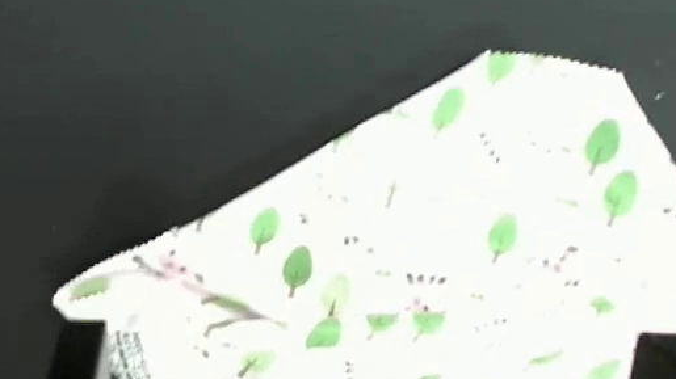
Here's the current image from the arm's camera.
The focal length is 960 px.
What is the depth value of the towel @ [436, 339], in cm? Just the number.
41.0
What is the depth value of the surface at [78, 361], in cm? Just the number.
13.4
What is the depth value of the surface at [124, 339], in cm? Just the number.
38.3
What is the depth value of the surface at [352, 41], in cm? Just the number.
36.7
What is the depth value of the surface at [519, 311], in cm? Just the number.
41.2
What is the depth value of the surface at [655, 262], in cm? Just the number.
40.7
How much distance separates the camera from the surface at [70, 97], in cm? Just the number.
35.5
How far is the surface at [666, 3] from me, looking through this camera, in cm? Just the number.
38.4
